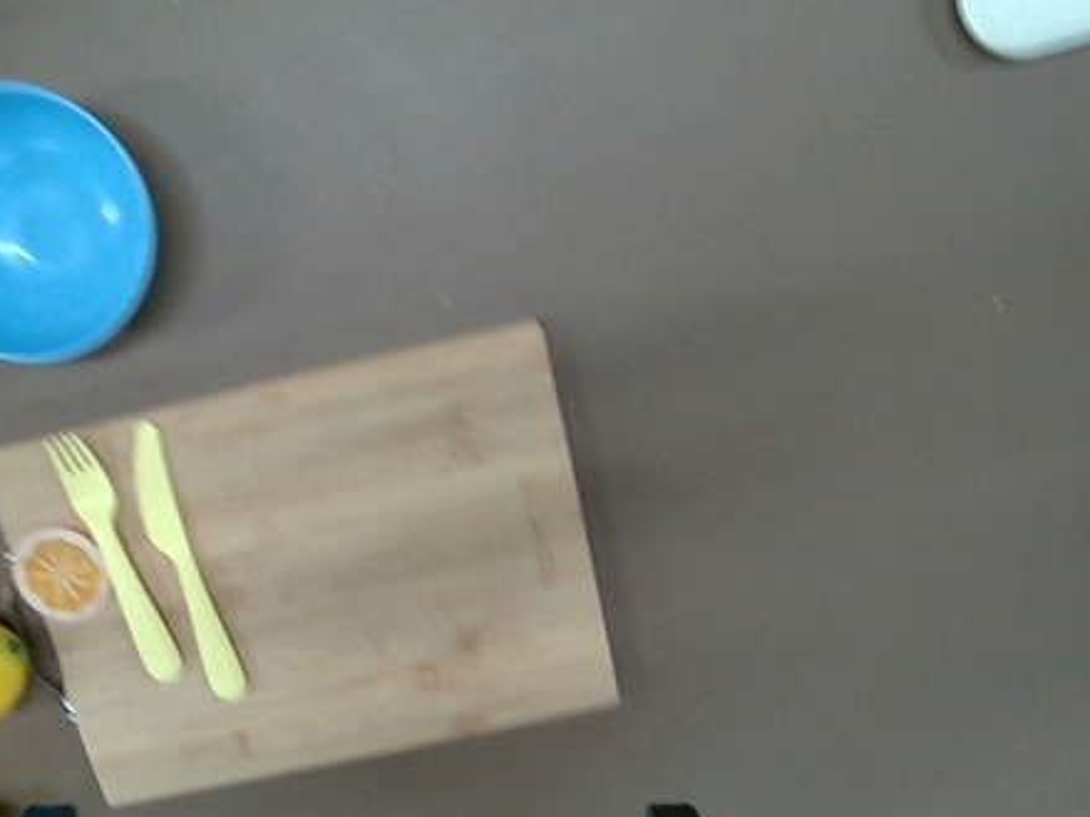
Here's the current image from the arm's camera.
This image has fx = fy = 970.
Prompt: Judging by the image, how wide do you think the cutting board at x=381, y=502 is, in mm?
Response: 321 mm

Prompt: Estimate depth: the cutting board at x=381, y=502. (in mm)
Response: 553 mm

